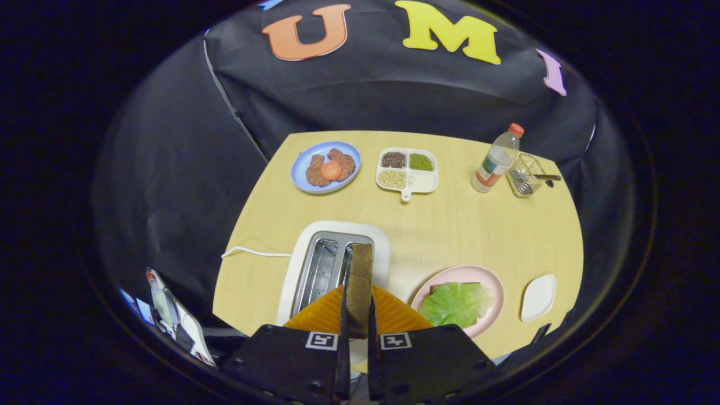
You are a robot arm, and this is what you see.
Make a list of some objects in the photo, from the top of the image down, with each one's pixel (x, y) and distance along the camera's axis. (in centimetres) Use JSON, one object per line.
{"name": "plastic bottle", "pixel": [503, 151], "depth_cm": 28.7}
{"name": "brown meat patty", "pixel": [347, 163], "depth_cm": 48.3}
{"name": "blue plate", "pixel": [301, 164], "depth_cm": 49.9}
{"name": "tomato slice", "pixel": [331, 171], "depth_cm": 46.3}
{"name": "brown meat patty", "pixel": [314, 176], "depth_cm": 46.7}
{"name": "white divided tray", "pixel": [416, 181], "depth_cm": 44.1}
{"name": "pink plate", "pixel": [459, 273], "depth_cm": 29.8}
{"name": "green lettuce", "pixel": [460, 304], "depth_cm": 25.8}

